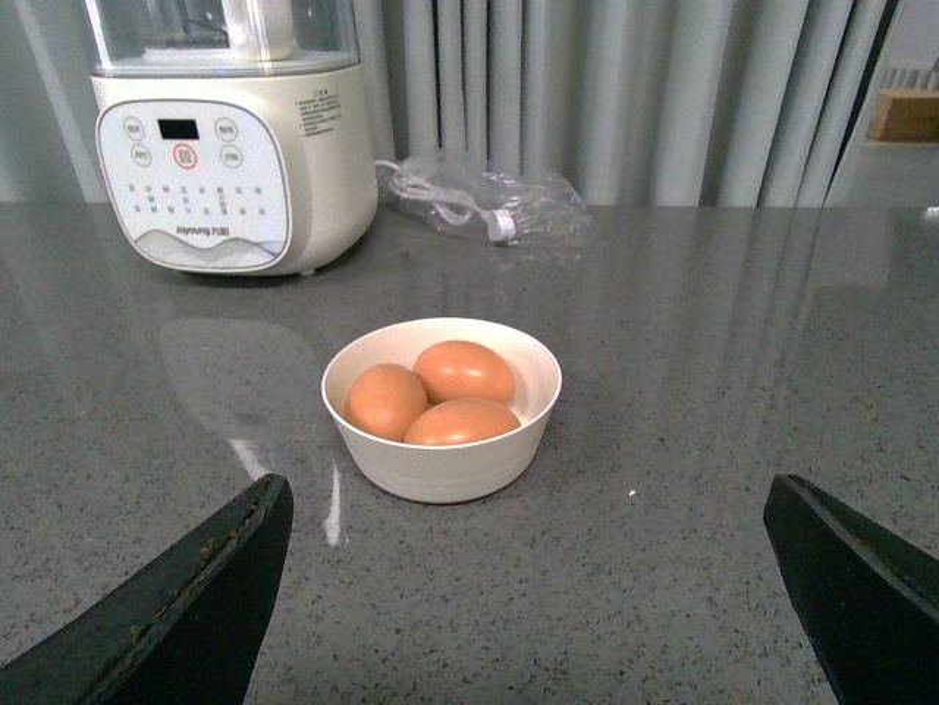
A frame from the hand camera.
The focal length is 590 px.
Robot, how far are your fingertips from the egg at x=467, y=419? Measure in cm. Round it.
Looks like 17 centimeters.

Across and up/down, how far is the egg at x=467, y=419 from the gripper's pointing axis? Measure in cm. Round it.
The alignment correction needed for the egg at x=467, y=419 in the gripper's own frame is 1 centimeter left and 9 centimeters down.

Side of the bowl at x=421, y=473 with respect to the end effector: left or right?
I'm going with left.

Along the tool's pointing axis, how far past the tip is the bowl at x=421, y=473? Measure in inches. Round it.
The bowl at x=421, y=473: 5 inches.

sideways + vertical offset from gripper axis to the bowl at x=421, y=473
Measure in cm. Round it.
Move the gripper 3 centimeters left and 10 centimeters down.

